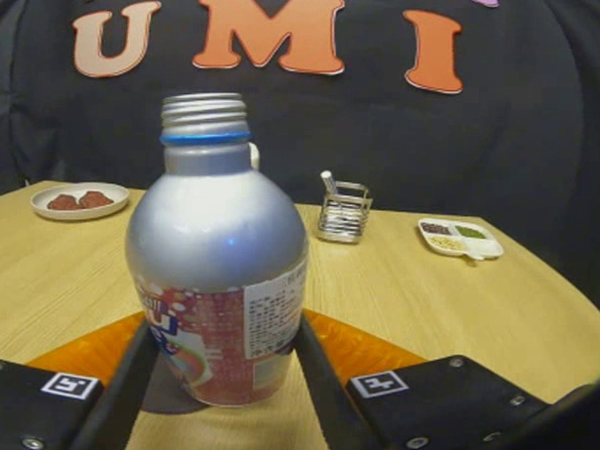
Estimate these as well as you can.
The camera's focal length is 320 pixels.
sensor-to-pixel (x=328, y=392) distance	3.7 inches
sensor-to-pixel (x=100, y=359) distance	3.6 inches
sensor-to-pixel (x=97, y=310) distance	10.9 inches
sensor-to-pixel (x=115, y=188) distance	24.5 inches
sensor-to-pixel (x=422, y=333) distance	12.4 inches
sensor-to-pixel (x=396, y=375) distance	3.5 inches
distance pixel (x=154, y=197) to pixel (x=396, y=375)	4.2 inches
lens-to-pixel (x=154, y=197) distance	3.9 inches
